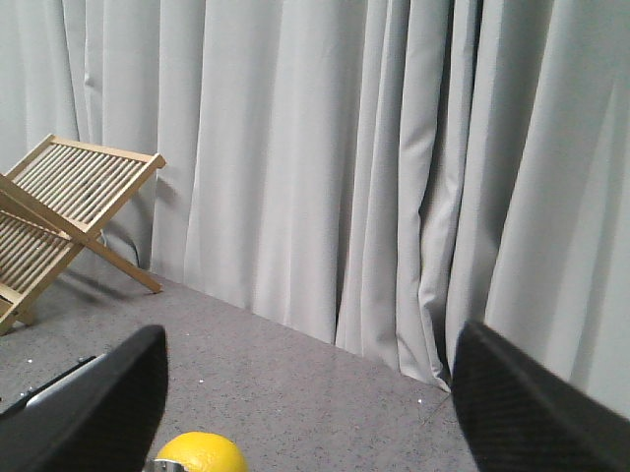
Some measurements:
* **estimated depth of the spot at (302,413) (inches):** 24.5
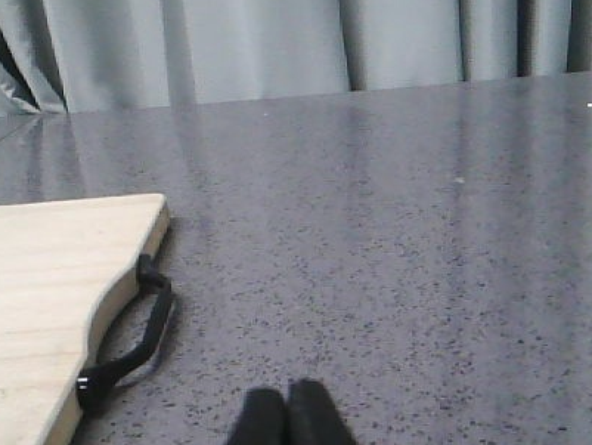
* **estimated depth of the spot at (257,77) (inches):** 28.9
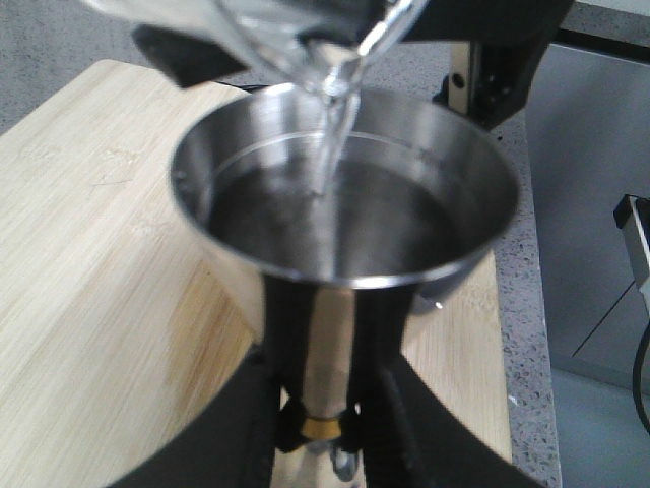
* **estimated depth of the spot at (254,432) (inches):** 2.9
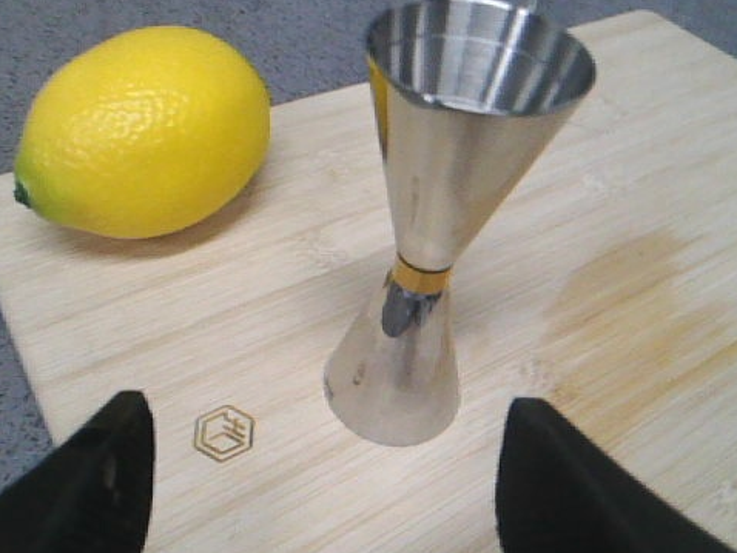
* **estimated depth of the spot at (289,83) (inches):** 15.0
